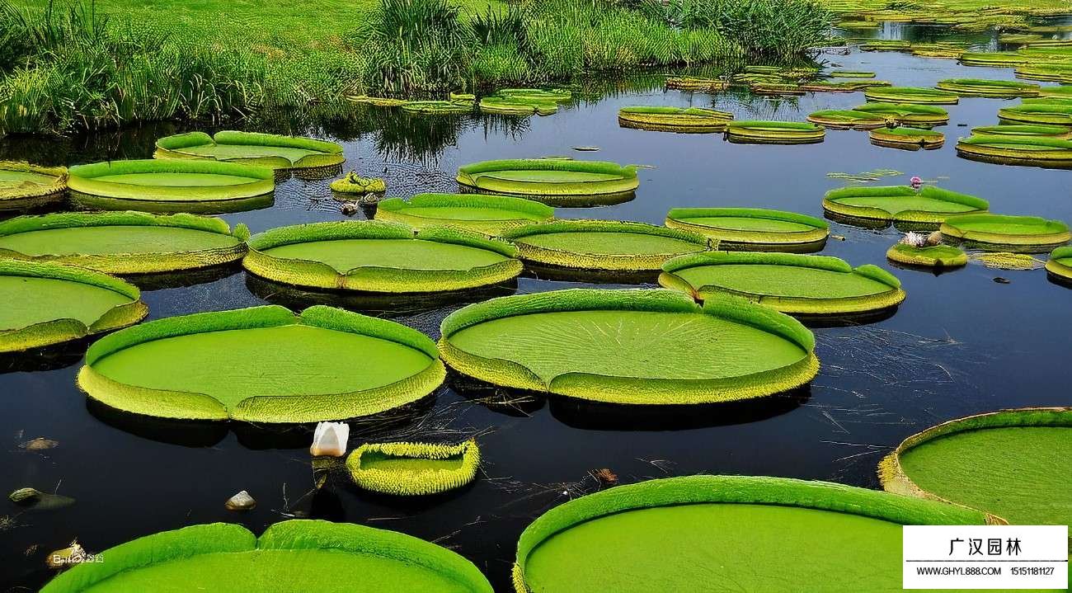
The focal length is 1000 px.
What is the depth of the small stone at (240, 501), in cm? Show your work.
Edges: (225, 501), (256, 501)
Real size ≈ 10.2 cm
Apparent size = 256 − 225 = 31 px
Distance = focal length × real size / apparent size = 1000 × 10.2 / 31 = 329.0 cm
